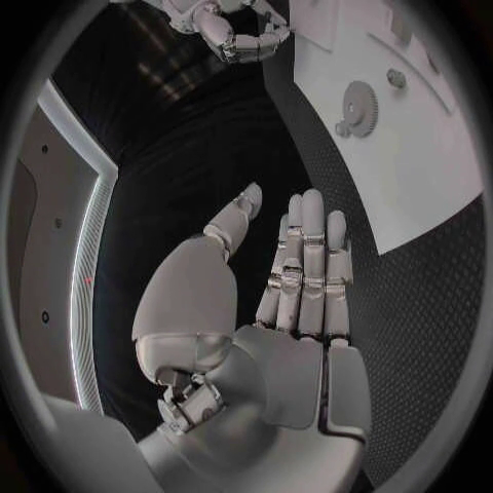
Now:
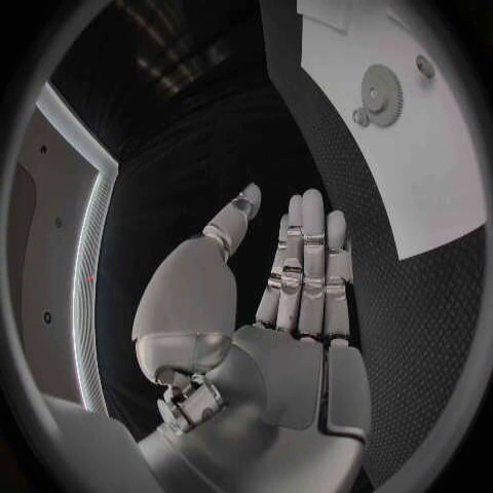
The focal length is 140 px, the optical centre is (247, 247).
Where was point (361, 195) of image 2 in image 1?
[344, 199]
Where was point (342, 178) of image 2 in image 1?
[329, 184]
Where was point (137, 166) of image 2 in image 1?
[137, 171]
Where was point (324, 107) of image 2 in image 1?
[312, 119]
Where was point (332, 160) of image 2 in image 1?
[320, 168]
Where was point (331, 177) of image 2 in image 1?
[319, 183]
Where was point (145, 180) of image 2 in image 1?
[145, 184]
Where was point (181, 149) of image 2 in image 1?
[180, 155]
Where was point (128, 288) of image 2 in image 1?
[127, 289]
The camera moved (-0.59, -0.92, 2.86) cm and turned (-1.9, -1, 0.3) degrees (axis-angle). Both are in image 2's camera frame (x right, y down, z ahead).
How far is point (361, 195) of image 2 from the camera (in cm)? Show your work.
In image 1: (344, 199)
Lens distortion: too large to triangulate
Depth: about 17.8 cm
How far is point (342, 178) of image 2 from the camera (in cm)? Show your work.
In image 1: (329, 184)
Lens distortion: too large to triangulate
Depth: about 21.8 cm
